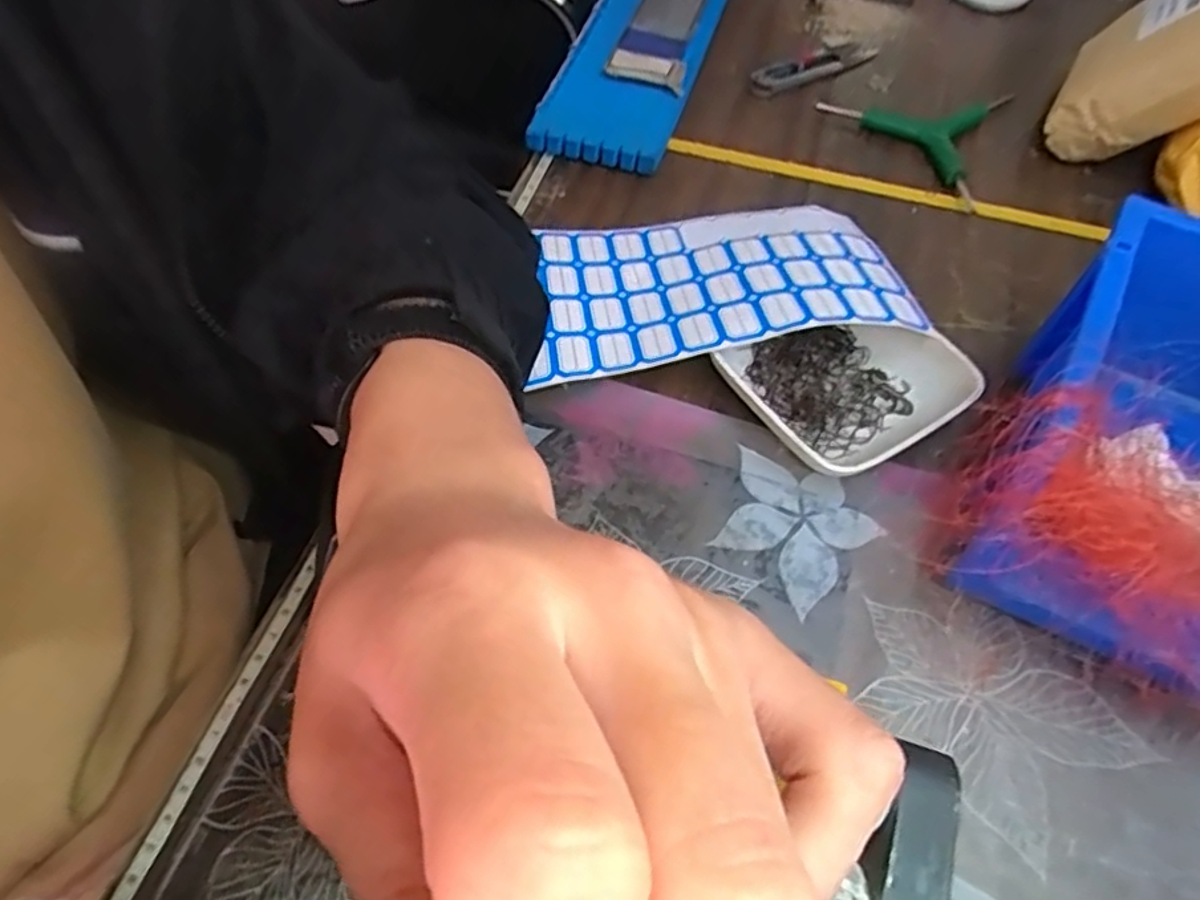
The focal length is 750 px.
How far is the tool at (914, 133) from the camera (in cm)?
45.8
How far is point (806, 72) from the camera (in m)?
0.492
